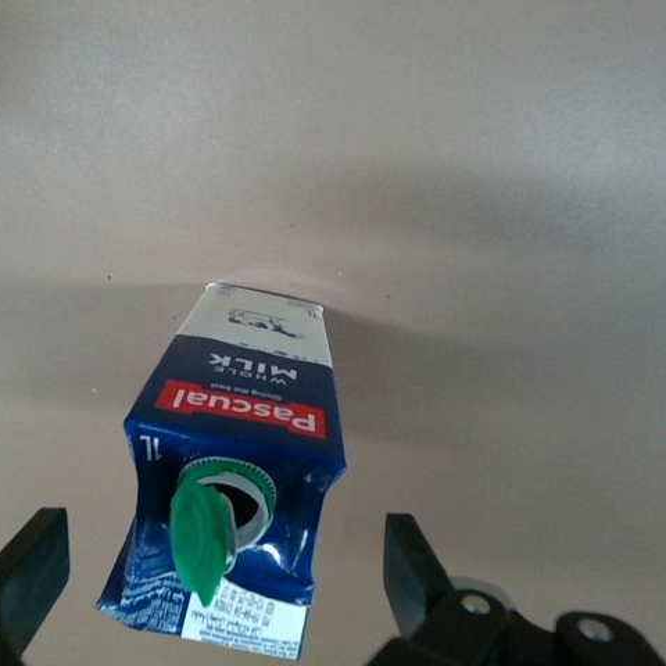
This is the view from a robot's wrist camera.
Question: In the real world, how wide is the dark-blue gable-top milk carton located at (x=233, y=422)?
Answer: about 2.4 inches

Question: Depth of the dark-blue gable-top milk carton located at (x=233, y=422) from the viewer?
Answer: about 6.7 inches

